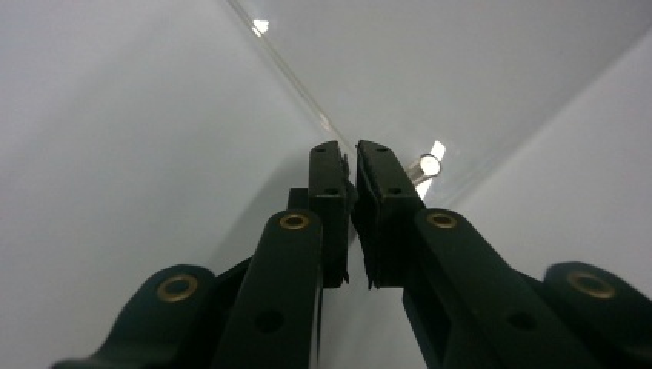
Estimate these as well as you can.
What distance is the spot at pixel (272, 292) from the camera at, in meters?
around 0.057m
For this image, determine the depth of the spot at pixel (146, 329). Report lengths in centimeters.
around 5.0cm
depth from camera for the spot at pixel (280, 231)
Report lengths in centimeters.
around 7.4cm
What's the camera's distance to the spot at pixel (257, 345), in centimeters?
around 4.7cm
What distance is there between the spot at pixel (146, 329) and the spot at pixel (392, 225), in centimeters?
around 5.6cm
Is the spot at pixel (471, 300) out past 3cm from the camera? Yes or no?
yes
